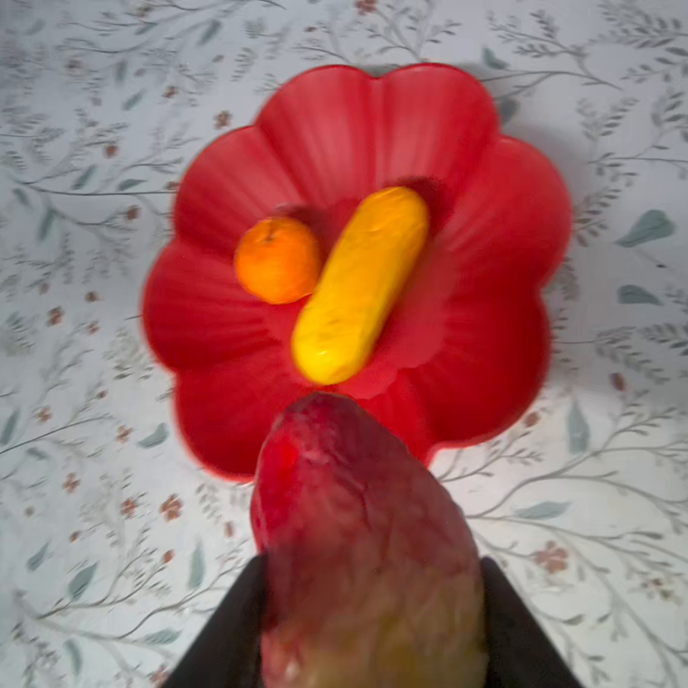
[request] How long is it, the yellow fruit located at (346, 310)? (in inches) Roughly is fine. Just the number.
[reply] 5
[request] please estimate depth for the bowl located at (350, 133)
(in inches) Roughly is fine. Just the number.
[reply] 10
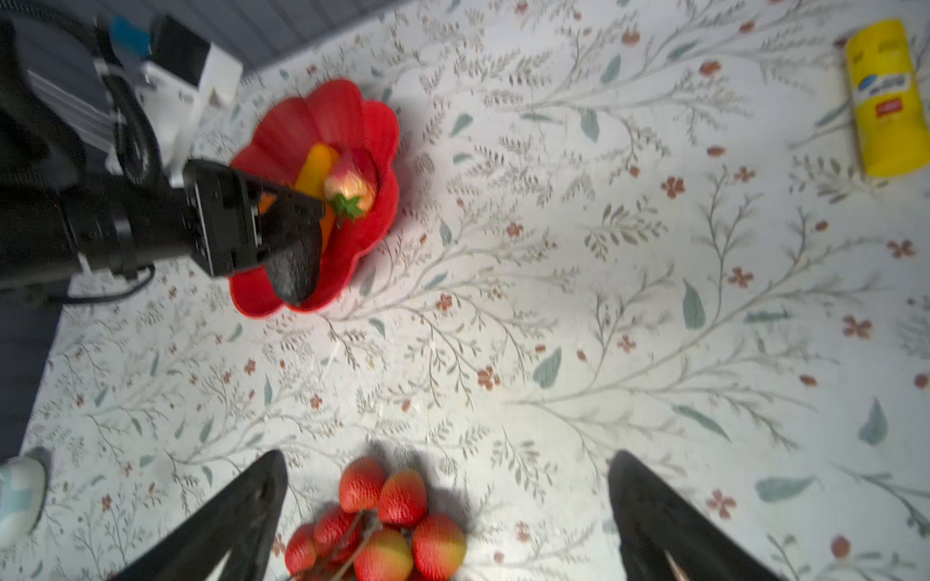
[request] please estimate depth for the strawberry located at (402, 501)
(in inches) Roughly is fine. Just the number.
[reply] 10
